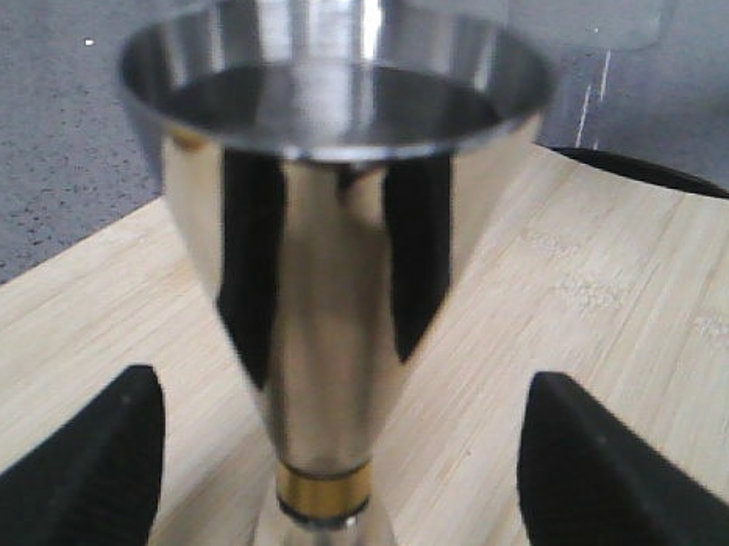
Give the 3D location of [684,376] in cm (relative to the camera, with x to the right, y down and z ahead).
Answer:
(8.7, 2.8, 21.6)

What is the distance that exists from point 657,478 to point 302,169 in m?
0.06

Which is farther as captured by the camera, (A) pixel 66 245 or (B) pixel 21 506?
(A) pixel 66 245

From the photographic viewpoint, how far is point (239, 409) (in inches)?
7.83

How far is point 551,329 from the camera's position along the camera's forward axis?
0.23 meters

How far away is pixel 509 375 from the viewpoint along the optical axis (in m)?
0.21

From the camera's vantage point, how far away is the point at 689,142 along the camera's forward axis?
0.38 metres

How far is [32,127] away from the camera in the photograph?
0.36 m

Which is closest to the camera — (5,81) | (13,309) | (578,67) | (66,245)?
(13,309)

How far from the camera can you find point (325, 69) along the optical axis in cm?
10.0

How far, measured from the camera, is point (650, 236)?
27.1 centimetres

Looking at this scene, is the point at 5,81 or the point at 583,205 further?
the point at 5,81

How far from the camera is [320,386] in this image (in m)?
0.09

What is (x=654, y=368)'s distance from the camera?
218mm

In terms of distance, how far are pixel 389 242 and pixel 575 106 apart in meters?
0.36

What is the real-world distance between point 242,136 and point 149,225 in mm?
179

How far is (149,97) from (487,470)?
0.13 metres

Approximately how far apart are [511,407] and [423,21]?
0.13 metres

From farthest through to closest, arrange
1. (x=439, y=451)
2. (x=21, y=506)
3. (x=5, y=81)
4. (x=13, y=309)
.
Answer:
(x=5, y=81) > (x=13, y=309) > (x=439, y=451) > (x=21, y=506)

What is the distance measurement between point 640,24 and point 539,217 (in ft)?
1.04

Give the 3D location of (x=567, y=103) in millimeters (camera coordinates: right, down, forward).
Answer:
(108, -91, 408)

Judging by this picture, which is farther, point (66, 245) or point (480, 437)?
point (66, 245)

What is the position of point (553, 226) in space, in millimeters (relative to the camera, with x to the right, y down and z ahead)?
(67, -16, 273)
